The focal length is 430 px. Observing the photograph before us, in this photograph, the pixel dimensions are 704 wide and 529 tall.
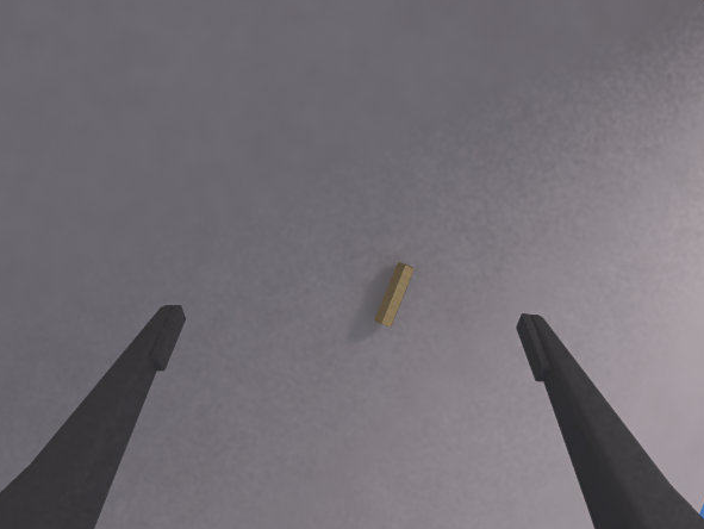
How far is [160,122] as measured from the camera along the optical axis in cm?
17.1

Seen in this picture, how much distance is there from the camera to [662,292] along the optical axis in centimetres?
26.1

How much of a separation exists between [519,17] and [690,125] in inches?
5.19

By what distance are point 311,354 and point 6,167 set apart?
14.1 centimetres

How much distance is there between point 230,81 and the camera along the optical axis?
179 millimetres

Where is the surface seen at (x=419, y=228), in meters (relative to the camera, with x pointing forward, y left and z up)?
(0.209, -0.033, 0.018)

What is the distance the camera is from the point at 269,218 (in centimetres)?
18.7

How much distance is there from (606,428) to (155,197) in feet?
0.56

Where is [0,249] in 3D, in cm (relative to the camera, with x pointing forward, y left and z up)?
(15.7, 13.2, 0.6)

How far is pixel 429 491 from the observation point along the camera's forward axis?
0.22 meters

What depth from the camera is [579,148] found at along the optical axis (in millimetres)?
236

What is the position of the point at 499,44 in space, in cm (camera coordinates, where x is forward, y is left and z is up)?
(21.7, -7.5, 11.2)

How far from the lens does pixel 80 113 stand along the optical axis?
0.16 meters

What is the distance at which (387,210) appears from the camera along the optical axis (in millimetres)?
204

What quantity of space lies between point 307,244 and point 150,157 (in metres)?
0.07

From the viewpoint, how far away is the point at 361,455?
0.21m

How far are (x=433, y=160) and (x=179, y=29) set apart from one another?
0.12 metres

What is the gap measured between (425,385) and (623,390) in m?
0.13
